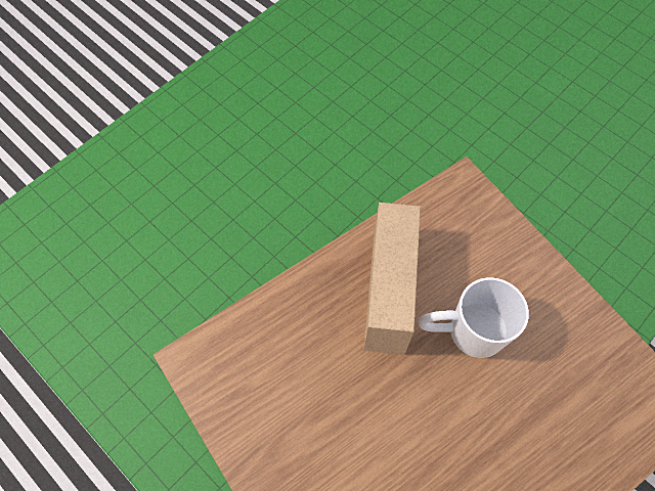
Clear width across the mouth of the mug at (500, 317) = 0.067 metres
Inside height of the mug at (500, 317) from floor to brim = 0.065 metres
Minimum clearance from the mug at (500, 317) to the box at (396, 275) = 0.009 metres
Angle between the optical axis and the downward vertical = 26 deg
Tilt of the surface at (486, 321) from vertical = 90 deg
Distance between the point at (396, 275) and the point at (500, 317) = 0.150 metres
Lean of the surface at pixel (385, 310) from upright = 90 deg
